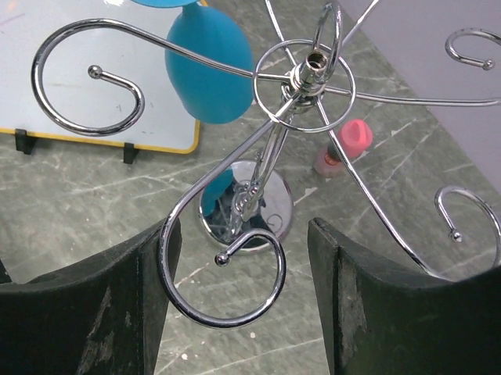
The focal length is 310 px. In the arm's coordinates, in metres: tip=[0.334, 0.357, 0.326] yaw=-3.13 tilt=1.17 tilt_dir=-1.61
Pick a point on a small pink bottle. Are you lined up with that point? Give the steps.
Small pink bottle: at (355, 133)
Spot straight below the gripper: (229, 257)
Offset right in the picture: about 0.148 m
Offset up in the picture: about 0.143 m
Picture right, in the arm's axes = (cos(yaw), sin(yaw)) = (cos(-3.13), sin(-3.13)) = (-1.000, -0.012)
Picture up, in the arm's axes = (-sin(yaw), cos(yaw)) = (0.012, -1.000)
Move = offset right * picture right + offset up * picture up = 0.148 * (-1.000, -0.012) + 0.143 * (0.012, -1.000) = (-0.146, -0.145) m
Goal = tip + move = (0.334, 0.357) + (-0.146, -0.145) = (0.188, 0.212) m
Length of the move = sqrt((-0.146)^2 + (-0.145)^2) = 0.206 m
Lined up (within 0.02 m)? 0.206 >= 0.02, so no
